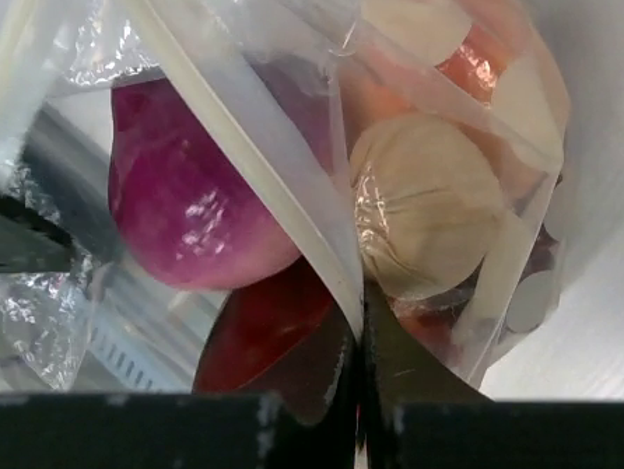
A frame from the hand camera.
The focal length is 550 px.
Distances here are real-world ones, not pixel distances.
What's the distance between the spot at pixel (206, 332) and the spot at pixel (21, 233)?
Straight-line distance, the spot at pixel (206, 332) to the spot at pixel (21, 233): 22.0 cm.
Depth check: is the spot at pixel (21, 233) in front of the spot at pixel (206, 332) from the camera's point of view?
yes
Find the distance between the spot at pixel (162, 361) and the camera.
Seen from the camera, the spot at pixel (162, 361) lies at a depth of 42.1 cm.
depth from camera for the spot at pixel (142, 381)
In camera coordinates, the spot at pixel (142, 381) has a depth of 43.8 cm.
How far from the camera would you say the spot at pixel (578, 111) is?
The camera is separated from the spot at pixel (578, 111) by 24.6 cm.
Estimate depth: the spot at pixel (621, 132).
The spot at pixel (621, 132) has a depth from the camera of 23.7 cm.
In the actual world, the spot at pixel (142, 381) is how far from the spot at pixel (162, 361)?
The real-world distance between the spot at pixel (142, 381) and the spot at pixel (162, 361) is approximately 3.3 cm.
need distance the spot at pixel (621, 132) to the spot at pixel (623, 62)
The Euclidean distance from the spot at pixel (621, 132) to the spot at pixel (623, 62) measures 3.1 cm.
